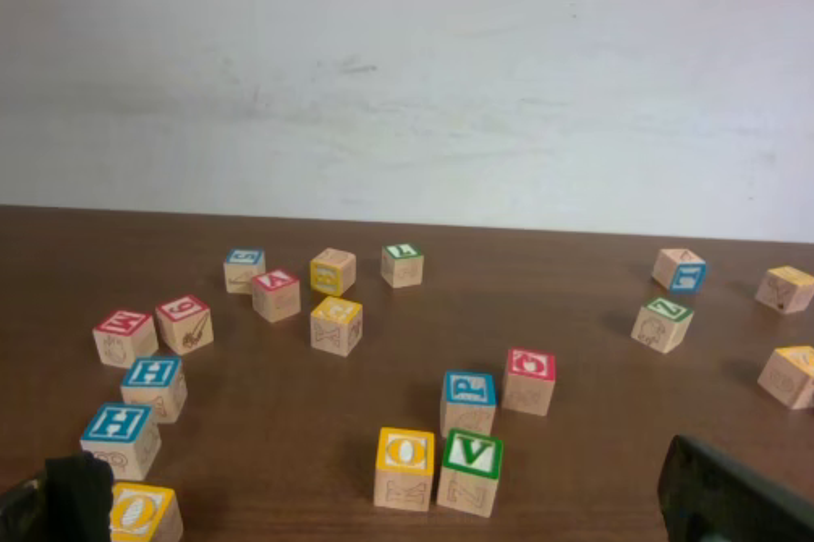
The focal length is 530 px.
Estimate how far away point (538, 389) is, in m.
0.340
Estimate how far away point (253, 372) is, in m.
0.380
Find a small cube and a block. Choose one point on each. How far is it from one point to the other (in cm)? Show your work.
Small cube: pixel (122, 436), depth ≈ 28.1 cm
Block: pixel (403, 491), depth ≈ 27.7 cm
Offset in the image plane ≈ 15.4 cm
Depth offset = 28.1 − 27.7 = 0.4 cm
Total distance = √(offset in the image plane² + depth offset²) = √(15.4² + 0.4²) = 15.4 cm
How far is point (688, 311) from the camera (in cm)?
41.4
